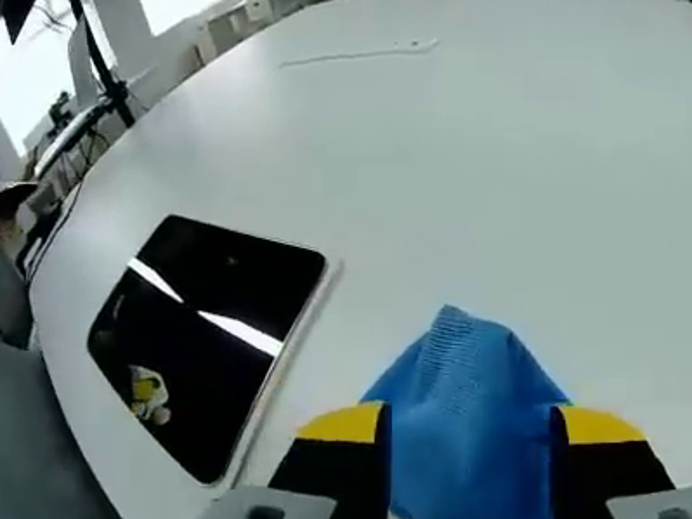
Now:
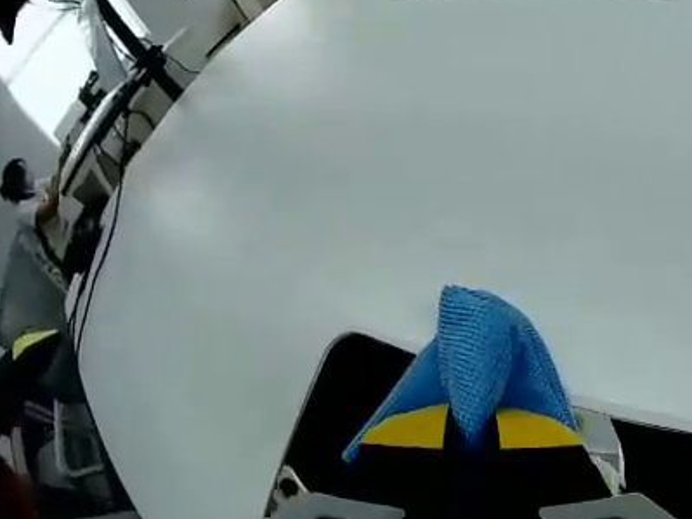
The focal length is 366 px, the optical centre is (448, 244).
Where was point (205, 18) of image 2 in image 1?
[169, 60]
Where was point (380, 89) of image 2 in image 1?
[225, 120]
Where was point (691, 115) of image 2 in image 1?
[358, 112]
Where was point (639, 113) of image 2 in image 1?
[327, 117]
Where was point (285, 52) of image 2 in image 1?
[196, 99]
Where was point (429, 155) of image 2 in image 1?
[225, 149]
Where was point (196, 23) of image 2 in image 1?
[160, 64]
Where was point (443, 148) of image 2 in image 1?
[232, 145]
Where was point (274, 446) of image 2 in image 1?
[116, 274]
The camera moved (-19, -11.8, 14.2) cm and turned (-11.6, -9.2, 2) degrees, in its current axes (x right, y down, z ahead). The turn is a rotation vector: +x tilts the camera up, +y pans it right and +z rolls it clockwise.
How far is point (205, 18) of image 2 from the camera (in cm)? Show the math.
Same point in image 1: (169, 60)
Lens distortion: too large to triangulate
Estimated depth ≈ 296.8 cm
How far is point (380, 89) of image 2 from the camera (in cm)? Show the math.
Same point in image 1: (225, 120)
Lens distortion: too large to triangulate
Estimated depth ≈ 27.0 cm
